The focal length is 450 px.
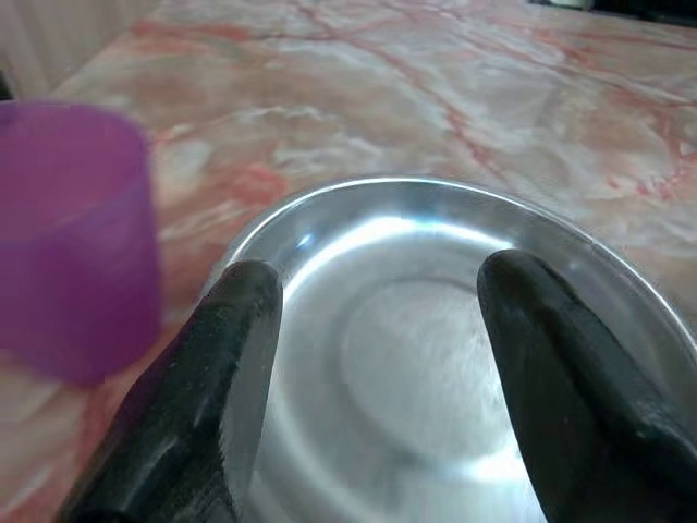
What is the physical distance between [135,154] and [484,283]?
0.371ft

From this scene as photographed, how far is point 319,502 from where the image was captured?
0.141 m

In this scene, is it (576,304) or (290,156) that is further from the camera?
(290,156)

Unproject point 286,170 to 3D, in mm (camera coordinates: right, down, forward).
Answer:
(-42, -58, 287)

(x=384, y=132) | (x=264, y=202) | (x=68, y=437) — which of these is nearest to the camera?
(x=68, y=437)

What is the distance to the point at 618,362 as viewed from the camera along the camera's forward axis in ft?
0.205

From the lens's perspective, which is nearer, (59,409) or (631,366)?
(631,366)

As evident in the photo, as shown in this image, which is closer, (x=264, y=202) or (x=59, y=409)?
(x=59, y=409)

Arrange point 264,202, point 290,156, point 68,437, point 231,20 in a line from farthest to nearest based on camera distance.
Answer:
point 231,20, point 290,156, point 264,202, point 68,437

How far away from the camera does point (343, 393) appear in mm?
174

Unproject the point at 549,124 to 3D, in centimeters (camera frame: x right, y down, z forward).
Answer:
(17.6, -12.1, 39.4)

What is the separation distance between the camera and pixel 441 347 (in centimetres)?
19.7

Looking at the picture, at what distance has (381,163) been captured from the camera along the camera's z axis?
1.005 feet

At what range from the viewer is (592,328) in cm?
6.9

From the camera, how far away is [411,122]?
1.179 ft

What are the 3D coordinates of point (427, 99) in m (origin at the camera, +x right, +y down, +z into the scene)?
(0.068, -0.145, 0.397)

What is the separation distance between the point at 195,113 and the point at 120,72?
9.7cm

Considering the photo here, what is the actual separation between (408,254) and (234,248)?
89 mm

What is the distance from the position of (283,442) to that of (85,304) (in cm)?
7.7

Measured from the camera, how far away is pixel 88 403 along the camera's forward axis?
0.162 metres

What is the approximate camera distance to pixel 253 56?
42.3 centimetres

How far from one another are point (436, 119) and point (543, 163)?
3.72 inches

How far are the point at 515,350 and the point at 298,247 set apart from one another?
0.136m
